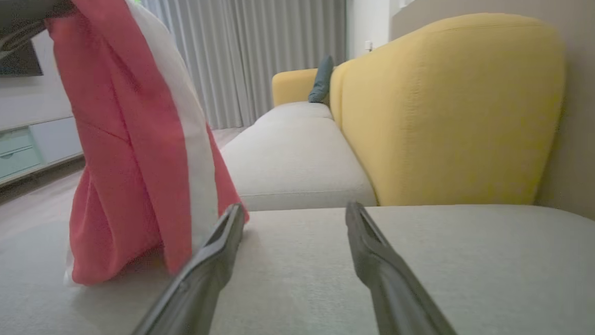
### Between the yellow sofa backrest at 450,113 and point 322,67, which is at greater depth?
Point 322,67

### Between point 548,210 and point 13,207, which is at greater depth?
Point 13,207

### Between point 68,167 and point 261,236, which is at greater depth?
Point 68,167

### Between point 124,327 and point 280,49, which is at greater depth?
Point 280,49

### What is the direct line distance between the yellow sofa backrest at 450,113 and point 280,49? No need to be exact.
136 inches

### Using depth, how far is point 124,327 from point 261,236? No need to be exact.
7 inches

